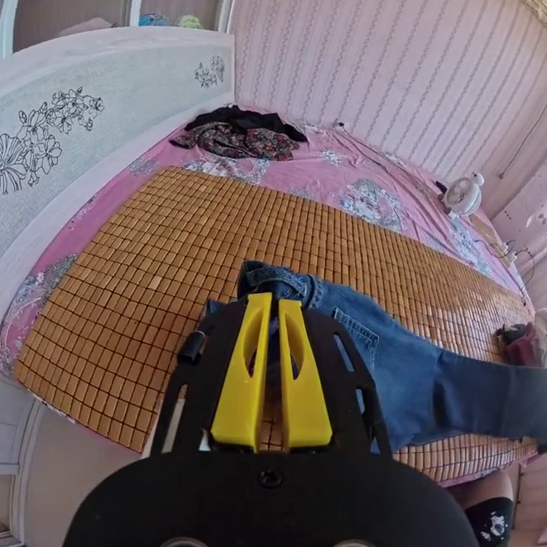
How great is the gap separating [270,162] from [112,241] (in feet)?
2.198

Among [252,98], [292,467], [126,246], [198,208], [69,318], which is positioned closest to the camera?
[292,467]

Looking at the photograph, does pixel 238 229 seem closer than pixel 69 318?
No

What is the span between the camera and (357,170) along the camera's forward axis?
107.7 centimetres

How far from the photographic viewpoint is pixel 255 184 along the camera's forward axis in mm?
783

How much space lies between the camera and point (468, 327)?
1.985ft

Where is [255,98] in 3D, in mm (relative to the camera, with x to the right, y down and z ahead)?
(-136, -1274, 1428)

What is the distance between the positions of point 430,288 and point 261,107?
5.313ft

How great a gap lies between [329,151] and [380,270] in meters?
0.827

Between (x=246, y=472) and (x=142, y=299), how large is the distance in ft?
1.571

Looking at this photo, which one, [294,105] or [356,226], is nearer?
[356,226]

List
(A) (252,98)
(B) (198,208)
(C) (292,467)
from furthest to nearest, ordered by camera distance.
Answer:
(A) (252,98) → (B) (198,208) → (C) (292,467)

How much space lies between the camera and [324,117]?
1.460 metres

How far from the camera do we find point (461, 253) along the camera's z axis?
2.856 feet

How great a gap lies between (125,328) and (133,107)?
735mm

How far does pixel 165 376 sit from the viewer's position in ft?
1.180

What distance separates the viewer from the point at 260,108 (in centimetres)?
144.9

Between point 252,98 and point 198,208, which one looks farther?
point 252,98

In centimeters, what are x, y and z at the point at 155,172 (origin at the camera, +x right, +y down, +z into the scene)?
(-41.6, -36.2, 72.6)

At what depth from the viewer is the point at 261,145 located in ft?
3.030

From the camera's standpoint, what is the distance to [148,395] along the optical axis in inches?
13.14

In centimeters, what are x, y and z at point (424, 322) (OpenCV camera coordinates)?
(43.1, 13.2, 57.2)

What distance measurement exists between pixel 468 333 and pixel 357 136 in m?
1.521
